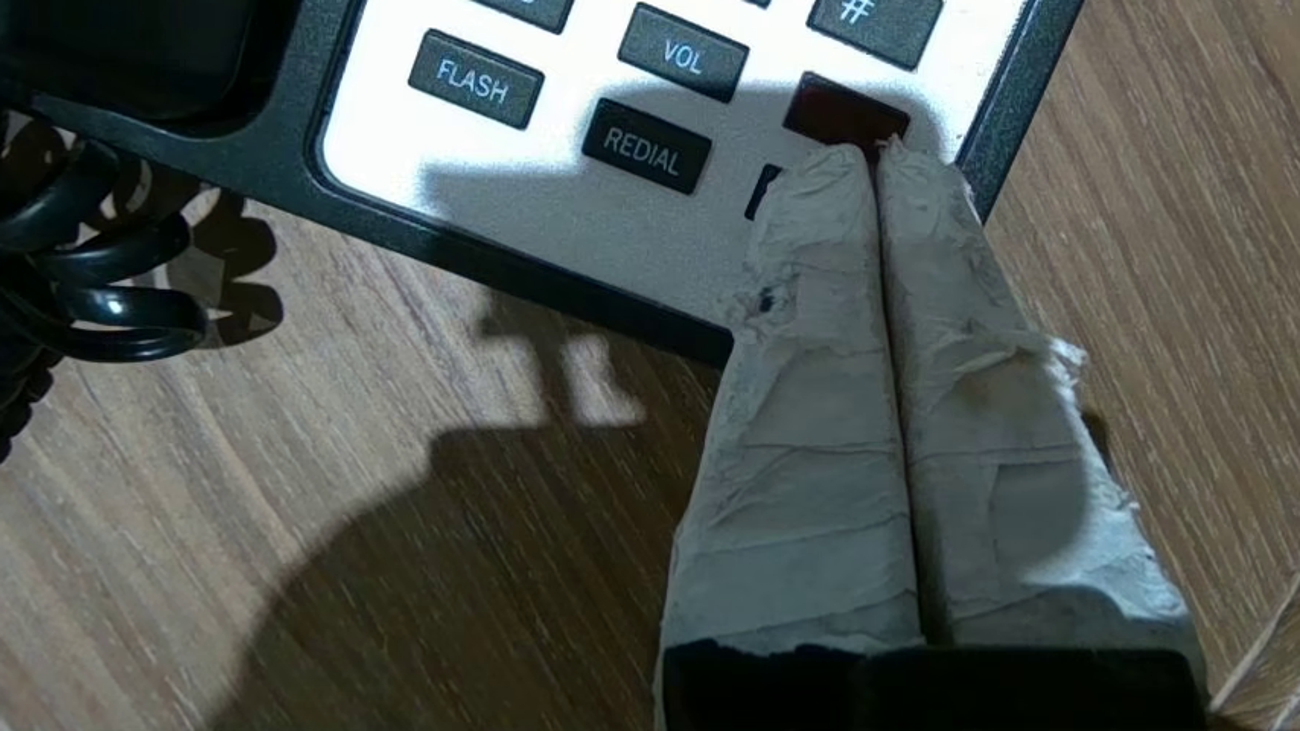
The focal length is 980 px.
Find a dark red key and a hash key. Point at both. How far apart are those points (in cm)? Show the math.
Dark red key: at (845, 108), depth ≈ 12.3 cm
Hash key: at (876, 9), depth ≈ 12.1 cm
Gap across the image ≈ 1.2 cm
Depth gap = 12.3 - 12.1 = 0.2 cm
Distance = √(gap across the image² + depth gap²) = √(1.2² + 0.2²) = 1.2 cm
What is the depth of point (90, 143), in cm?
11.2
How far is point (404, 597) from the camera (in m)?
0.154
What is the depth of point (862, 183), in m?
0.112
